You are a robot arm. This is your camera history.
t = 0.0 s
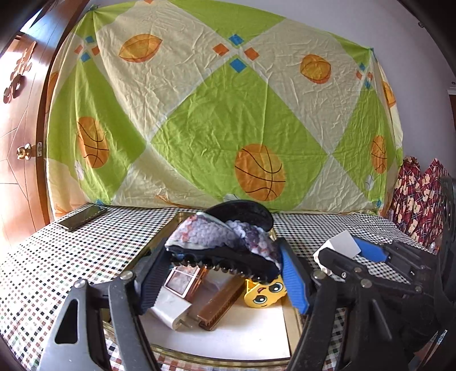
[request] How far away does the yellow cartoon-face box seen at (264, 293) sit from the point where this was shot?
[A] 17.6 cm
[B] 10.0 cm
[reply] [A]
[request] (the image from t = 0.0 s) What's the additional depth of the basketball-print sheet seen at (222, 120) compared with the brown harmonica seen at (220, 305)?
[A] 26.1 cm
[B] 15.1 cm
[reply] [A]
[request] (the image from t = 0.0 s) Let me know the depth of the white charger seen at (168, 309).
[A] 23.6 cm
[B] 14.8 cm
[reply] [B]
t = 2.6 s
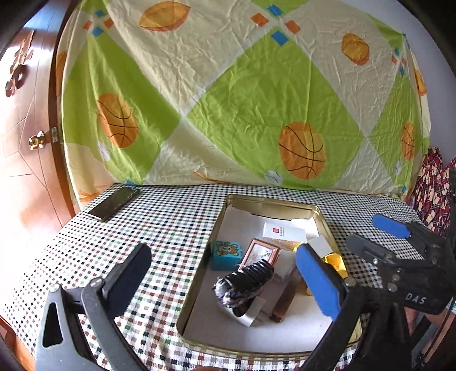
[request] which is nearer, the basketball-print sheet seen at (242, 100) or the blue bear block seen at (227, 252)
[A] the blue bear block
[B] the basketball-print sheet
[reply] [A]
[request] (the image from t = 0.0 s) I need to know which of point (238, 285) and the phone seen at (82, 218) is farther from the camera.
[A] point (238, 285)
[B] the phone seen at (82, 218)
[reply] [B]
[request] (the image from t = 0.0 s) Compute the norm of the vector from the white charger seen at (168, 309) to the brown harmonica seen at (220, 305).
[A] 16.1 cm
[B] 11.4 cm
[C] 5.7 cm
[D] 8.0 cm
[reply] [C]
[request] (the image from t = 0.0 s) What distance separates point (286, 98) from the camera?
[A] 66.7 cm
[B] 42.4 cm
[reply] [B]
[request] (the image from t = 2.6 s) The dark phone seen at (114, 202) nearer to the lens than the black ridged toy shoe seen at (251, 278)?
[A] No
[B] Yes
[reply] [A]
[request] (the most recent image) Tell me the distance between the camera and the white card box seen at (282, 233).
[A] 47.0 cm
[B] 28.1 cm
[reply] [B]
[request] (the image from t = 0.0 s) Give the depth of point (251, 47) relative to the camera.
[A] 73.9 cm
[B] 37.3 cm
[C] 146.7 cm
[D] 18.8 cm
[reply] [B]
